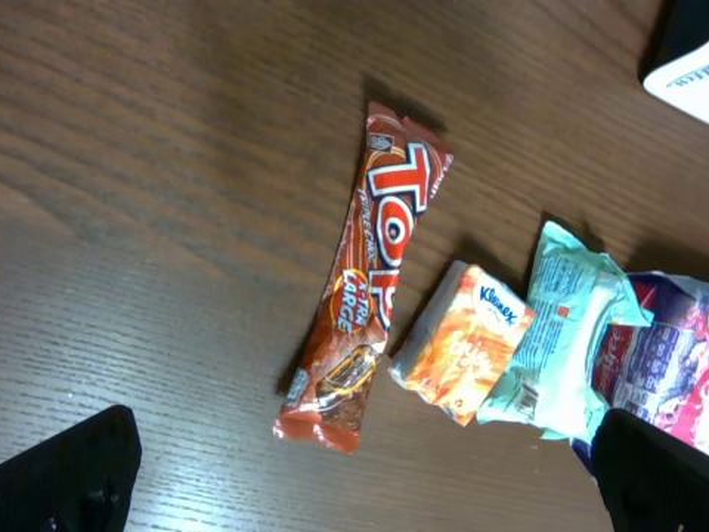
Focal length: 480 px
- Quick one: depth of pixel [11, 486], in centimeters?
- 6.6 centimeters.
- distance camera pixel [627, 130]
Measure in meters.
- 0.295 meters.
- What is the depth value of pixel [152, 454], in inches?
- 9.6 inches.
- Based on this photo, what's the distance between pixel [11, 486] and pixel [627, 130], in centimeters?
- 33.6 centimeters.
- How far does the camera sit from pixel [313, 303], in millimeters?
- 256 millimeters.
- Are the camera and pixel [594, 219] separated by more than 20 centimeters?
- Yes.
